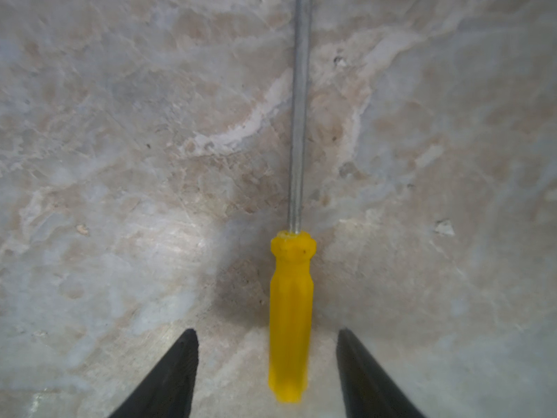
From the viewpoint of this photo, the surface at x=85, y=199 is 9.5 centimetres away.
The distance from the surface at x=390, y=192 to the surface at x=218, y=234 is 7.2 centimetres.
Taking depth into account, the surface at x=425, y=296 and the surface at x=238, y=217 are 8.9 centimetres apart.
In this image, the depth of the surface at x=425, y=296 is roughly 10.7 centimetres.
